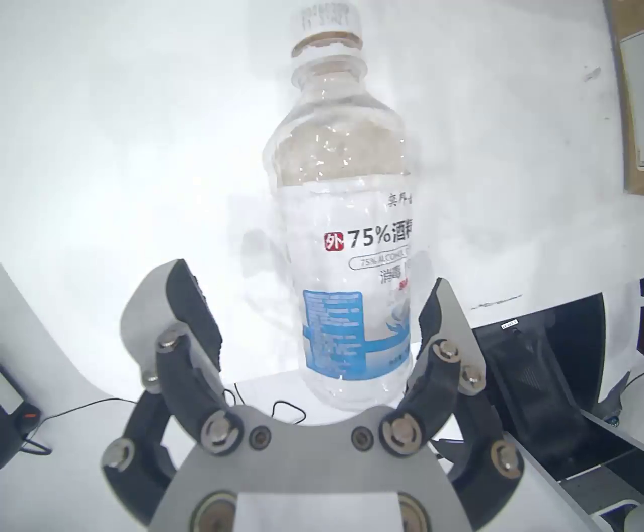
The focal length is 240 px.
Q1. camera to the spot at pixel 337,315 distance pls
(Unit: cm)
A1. 10.2 centimetres from the camera.

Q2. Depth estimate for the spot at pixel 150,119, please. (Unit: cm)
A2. Looks like 13.1 centimetres.

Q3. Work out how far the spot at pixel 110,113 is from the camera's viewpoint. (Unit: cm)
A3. 12.9 centimetres.

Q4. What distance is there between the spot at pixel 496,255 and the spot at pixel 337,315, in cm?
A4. That's roughly 12.7 centimetres.

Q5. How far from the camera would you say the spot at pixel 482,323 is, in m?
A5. Approximately 0.176 metres.

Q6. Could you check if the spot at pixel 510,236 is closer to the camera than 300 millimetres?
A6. yes

